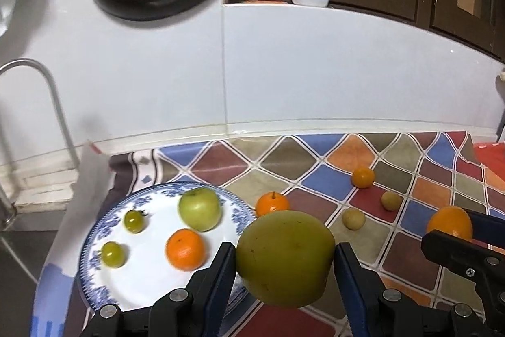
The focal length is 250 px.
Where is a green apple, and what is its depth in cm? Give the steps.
Pixel: (200, 209)
Endpoints: (191, 189), (209, 230)
Apparent size = √((209 − 191)² + (230 − 189)²) = 45 px
Real size ≈ 4.9 cm
Depth = focal length × real size / apparent size = 250 × 4.9 / 45 = 27.2 cm
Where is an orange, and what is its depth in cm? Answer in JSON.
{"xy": [185, 246], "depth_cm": 22.0}
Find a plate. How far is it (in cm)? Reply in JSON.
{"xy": [135, 285], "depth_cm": 20.8}
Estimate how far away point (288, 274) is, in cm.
10.1
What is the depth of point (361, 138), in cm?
40.5
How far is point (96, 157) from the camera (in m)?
0.294
